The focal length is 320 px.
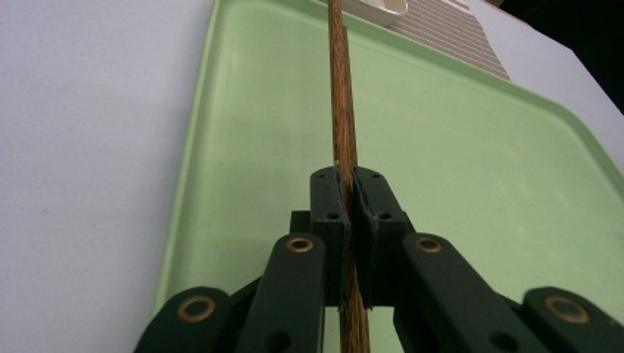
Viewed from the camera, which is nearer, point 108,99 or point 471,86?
point 108,99

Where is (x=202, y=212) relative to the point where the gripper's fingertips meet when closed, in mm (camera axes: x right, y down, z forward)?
(-52, 6, 9)

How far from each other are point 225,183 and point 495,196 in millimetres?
176

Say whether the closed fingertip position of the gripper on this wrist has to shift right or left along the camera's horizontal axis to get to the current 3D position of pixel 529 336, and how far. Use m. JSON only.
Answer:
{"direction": "right", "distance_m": 0.023}

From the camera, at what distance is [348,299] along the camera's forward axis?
0.09 metres

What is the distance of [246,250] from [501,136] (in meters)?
0.24

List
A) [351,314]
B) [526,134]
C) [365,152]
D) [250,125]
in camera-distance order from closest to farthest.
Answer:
[351,314] < [250,125] < [365,152] < [526,134]

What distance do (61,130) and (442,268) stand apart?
0.14 meters

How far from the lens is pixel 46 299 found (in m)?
0.09

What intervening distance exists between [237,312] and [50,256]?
0.07 m

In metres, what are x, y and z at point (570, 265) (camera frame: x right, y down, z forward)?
(0.167, 0.058, 0.206)

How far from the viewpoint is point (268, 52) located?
0.19 m

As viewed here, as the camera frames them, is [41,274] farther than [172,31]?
No

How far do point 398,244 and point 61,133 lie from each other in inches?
4.95

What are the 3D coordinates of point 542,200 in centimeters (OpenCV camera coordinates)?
(17.0, 1.8, 23.4)

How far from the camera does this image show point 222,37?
7.12 inches

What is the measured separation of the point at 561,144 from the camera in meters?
0.31

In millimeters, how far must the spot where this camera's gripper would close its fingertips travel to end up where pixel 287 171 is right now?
44

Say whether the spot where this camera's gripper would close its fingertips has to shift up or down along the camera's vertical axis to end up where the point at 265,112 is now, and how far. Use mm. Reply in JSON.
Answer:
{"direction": "up", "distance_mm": 40}

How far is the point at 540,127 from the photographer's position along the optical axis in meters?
0.31

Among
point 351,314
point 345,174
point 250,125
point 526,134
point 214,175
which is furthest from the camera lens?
point 526,134

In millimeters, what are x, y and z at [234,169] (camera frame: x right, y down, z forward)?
(-34, -3, 139)

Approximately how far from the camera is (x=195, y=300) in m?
0.06

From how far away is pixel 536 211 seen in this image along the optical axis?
0.22 meters

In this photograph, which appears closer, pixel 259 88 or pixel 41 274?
pixel 41 274

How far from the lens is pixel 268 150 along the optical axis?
15.2 centimetres

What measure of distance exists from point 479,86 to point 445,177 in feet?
0.47
